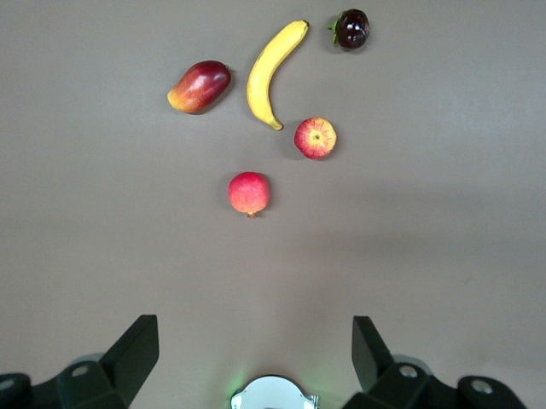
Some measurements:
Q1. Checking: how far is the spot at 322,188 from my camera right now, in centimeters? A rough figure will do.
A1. It's 65cm away.

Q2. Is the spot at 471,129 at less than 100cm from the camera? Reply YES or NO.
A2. YES

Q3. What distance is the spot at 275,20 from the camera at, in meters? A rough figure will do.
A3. Roughly 0.60m.

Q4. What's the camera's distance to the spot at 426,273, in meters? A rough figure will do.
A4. 0.68m, roughly.

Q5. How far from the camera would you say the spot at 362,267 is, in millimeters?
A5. Its depth is about 682mm.

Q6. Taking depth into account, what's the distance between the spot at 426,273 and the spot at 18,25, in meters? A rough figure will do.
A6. The distance is about 0.93m.

